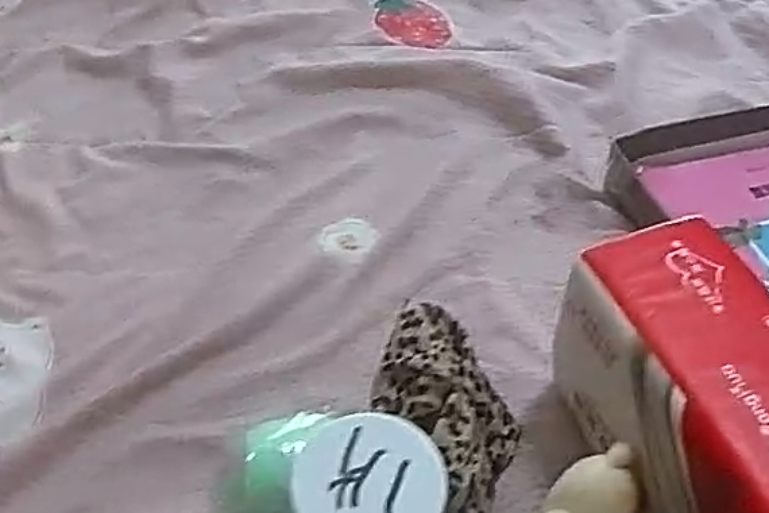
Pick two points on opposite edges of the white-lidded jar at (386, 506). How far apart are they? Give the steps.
True size: about 4.7 cm
Endpoints: (292, 506), (445, 506)
Size in the image = 445 - 292 = 153 px
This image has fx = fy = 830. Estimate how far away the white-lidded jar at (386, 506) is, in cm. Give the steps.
Depth = focal length * true size / size in the image = 830 * 4.7 / 153 = 25.5 cm
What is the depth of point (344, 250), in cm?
44.3
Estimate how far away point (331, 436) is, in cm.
25.8
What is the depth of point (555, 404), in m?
0.38
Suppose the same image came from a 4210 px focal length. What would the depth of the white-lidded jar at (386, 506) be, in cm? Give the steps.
Depth = focal length * true size / size in the image = 4210 * 4.7 / 153 = 129.3 cm
